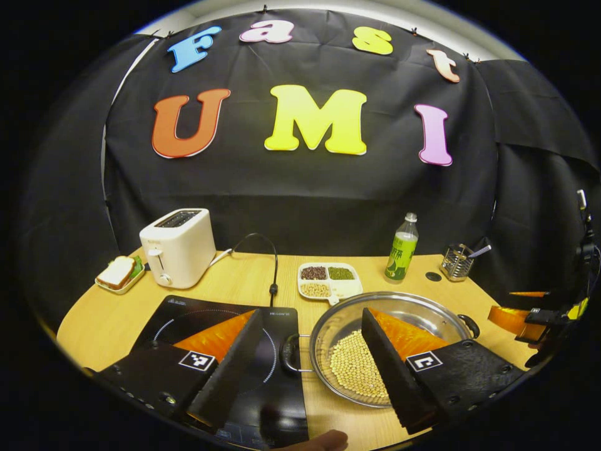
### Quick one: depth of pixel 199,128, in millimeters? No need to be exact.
Approx. 549 millimetres.

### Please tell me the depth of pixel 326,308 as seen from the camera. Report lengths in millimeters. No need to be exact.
Approx. 375 millimetres.

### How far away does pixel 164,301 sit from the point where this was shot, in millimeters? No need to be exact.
Approx. 301 millimetres.

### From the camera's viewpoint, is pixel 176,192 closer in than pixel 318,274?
Nope.

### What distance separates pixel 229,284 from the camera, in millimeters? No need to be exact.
Approx. 449 millimetres.

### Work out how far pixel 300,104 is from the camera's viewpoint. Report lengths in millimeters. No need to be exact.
Approx. 557 millimetres.

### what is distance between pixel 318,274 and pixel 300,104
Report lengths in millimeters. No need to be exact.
Approx. 602 millimetres.

